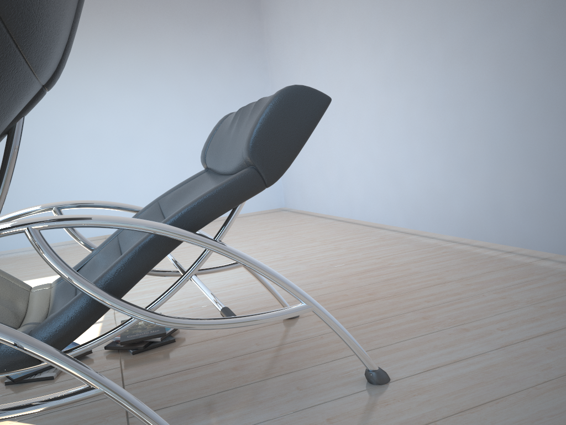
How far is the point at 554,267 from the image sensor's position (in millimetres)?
2591

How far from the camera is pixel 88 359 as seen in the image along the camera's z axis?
2051 millimetres

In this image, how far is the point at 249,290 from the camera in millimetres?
2835

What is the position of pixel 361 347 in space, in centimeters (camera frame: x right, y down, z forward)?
(25, 42, 154)

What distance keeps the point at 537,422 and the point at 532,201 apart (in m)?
1.82

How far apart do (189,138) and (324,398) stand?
501 cm

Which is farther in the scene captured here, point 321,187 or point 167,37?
point 167,37

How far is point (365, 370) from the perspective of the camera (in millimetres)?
1662

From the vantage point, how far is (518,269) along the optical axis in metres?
2.63

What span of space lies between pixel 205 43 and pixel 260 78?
2.66 feet

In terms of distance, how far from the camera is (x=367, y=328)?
2.03 meters

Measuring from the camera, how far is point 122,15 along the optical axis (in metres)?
5.74

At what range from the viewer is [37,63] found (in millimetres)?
667

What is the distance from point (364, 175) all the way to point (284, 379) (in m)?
3.08

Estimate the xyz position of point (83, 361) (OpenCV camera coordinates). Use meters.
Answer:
(-0.83, 0.62, 2.04)

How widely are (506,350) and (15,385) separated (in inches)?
71.3

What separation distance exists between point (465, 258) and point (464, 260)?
0.18ft

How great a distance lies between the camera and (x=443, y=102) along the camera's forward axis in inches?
133

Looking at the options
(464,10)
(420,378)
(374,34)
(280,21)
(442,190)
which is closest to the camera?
(420,378)

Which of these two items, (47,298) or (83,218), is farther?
(47,298)

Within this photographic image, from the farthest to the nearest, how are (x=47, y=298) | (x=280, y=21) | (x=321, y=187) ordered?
(x=280, y=21), (x=321, y=187), (x=47, y=298)

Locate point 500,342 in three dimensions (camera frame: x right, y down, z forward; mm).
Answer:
(781, 465, 1759)

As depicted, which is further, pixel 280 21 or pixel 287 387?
pixel 280 21
